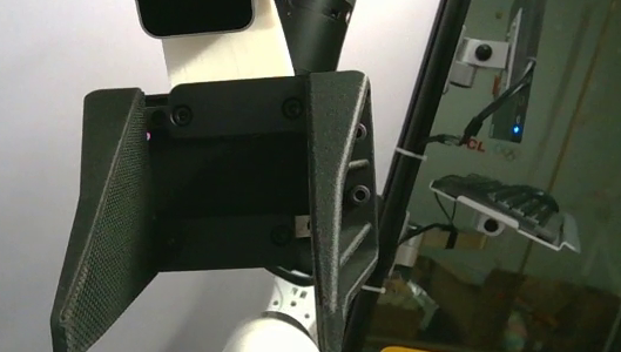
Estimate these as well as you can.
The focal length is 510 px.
Find the depth of the spot at pixel (602,75).
=> 302.3 centimeters
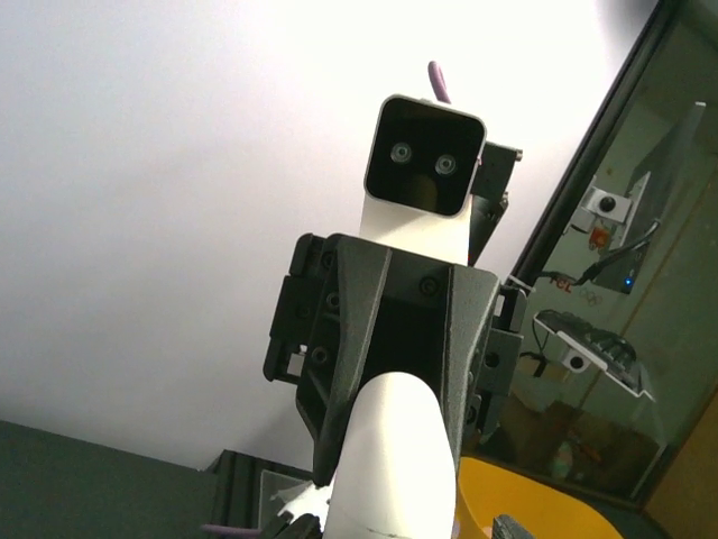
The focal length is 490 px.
Find the depth of the spot at pixel (471,323).
=> 15.5 centimeters
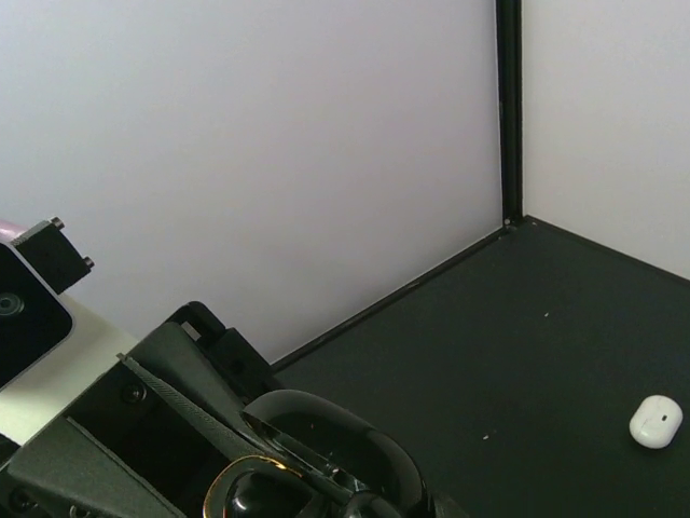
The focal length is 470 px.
Find the depth of the spot at pixel (37,110).
=> 49.7 centimeters
